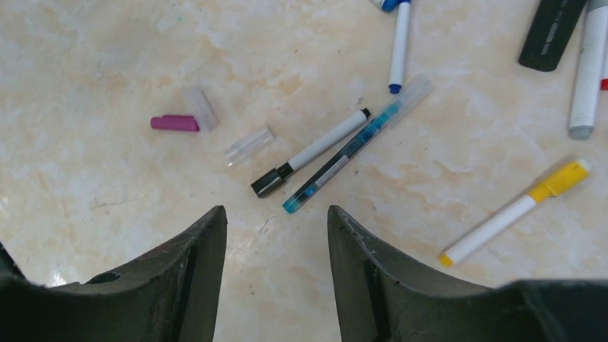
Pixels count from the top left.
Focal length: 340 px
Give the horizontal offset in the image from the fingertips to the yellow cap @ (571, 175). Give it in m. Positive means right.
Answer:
0.187
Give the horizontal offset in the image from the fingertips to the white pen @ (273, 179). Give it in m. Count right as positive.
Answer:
-0.006
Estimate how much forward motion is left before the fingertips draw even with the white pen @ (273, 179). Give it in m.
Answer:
0.075
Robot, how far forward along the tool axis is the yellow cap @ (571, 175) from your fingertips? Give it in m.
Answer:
0.053
